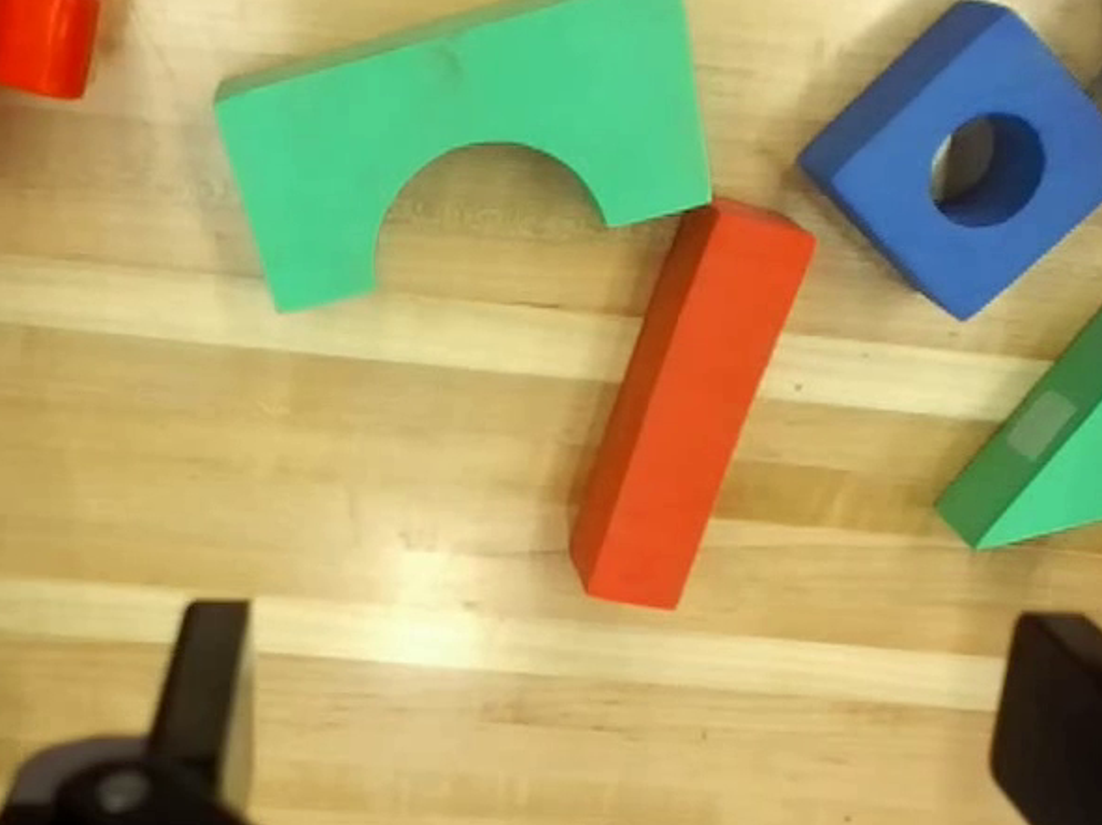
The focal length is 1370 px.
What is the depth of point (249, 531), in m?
0.535
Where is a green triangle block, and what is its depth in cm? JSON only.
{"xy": [1073, 435], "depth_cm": 49.7}
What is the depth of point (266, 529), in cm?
53.4
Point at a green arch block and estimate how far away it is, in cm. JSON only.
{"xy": [475, 114], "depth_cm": 43.6}
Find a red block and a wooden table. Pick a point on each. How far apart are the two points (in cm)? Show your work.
Red block: at (692, 396), depth ≈ 48.0 cm
Wooden table: at (83, 396), depth ≈ 50.7 cm
Difference across the image ≈ 21.9 cm
Depth difference = 50.7 - 48.0 = 2.7 cm
Total distance = sqrt(difference across the image^2 + depth difference^2) = sqrt(21.9^2 + 2.7^2) = 22.1 cm
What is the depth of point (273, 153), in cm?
43.8
